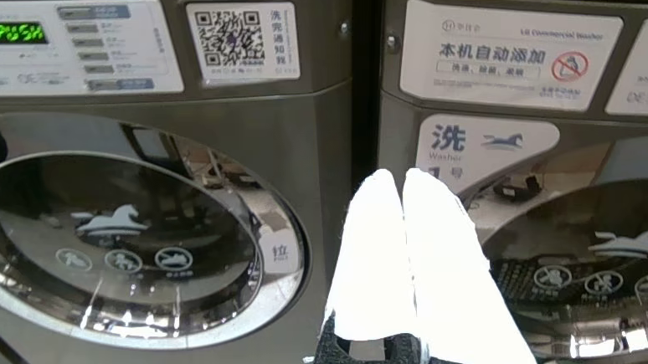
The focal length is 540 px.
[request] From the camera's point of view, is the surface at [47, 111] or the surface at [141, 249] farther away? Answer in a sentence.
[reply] The farther one is the surface at [141, 249].
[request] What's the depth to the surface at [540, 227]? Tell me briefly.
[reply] Looks like 687 mm.
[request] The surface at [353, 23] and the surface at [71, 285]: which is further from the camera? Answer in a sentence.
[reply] The surface at [71, 285] is the farther one.
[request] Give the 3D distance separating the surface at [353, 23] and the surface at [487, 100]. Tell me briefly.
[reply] Around 158 mm.
